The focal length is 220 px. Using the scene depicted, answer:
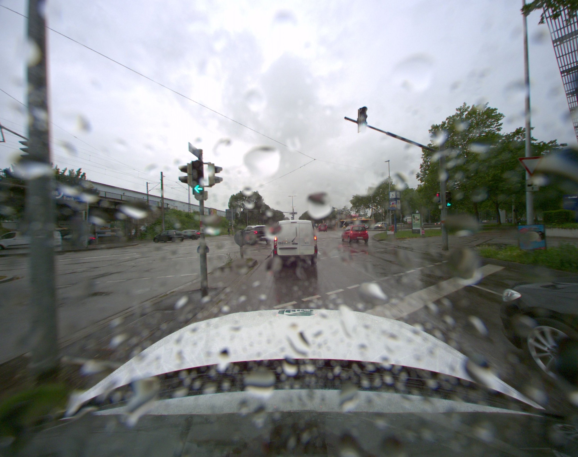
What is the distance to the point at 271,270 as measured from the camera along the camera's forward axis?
25.6 ft

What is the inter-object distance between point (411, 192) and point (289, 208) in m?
81.0

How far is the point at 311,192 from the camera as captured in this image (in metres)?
7.96

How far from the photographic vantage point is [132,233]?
3665 centimetres

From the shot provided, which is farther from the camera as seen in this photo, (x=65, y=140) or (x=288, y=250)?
(x=288, y=250)

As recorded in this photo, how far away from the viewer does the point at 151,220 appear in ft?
135

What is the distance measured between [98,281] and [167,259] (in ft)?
14.4

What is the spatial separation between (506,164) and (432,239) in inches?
793

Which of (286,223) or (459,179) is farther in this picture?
(459,179)

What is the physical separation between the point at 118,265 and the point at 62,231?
31.3 ft

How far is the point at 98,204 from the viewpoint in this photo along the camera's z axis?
31170 mm

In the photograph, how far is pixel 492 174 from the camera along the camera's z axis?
2525cm

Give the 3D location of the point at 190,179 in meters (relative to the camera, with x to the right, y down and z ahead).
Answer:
(-2.60, -1.19, 5.46)

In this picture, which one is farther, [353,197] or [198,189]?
[353,197]

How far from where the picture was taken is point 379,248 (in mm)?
13154

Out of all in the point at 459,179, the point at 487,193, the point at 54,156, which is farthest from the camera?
the point at 487,193

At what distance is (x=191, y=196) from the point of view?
17.7 feet

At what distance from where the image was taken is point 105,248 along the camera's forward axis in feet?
62.7

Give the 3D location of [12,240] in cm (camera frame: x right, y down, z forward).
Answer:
(-2831, 132, 2182)

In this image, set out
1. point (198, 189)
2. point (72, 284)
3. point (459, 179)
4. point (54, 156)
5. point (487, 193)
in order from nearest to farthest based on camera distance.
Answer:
point (54, 156) → point (198, 189) → point (72, 284) → point (459, 179) → point (487, 193)

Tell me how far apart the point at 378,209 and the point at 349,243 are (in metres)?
63.5

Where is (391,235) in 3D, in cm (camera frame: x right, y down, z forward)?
(961, 84, 2105)

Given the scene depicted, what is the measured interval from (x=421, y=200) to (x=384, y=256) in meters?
29.9
